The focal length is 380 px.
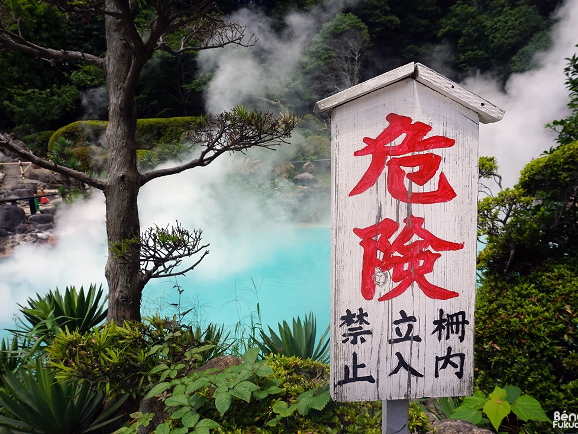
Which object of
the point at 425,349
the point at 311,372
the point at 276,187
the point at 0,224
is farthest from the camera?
the point at 276,187

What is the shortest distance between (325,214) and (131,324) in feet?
26.2

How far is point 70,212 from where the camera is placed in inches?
349

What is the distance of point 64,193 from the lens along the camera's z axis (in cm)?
929

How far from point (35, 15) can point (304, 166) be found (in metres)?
10.9

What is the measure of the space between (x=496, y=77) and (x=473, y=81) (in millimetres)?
674

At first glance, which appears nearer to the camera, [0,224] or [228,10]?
[0,224]

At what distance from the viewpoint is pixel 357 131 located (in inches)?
51.2

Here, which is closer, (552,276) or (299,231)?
(552,276)

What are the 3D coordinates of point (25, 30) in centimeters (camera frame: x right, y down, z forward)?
(-861, -609, 1224)

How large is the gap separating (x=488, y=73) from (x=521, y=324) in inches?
509

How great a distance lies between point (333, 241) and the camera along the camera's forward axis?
1321 millimetres

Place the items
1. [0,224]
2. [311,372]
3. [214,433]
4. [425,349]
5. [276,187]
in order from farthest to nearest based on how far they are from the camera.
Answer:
[276,187]
[0,224]
[311,372]
[214,433]
[425,349]

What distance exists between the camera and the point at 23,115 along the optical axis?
1344 cm

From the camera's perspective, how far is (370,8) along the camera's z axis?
13812 mm

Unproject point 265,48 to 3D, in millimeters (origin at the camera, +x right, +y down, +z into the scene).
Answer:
(-840, -6051, 13759)

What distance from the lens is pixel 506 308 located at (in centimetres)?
210

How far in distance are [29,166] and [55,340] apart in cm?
1223

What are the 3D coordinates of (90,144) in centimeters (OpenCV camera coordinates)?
(-598, -219, 1133)

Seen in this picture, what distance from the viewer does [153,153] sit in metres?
10.4

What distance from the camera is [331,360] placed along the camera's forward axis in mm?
1333

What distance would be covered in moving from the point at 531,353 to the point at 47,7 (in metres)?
17.0
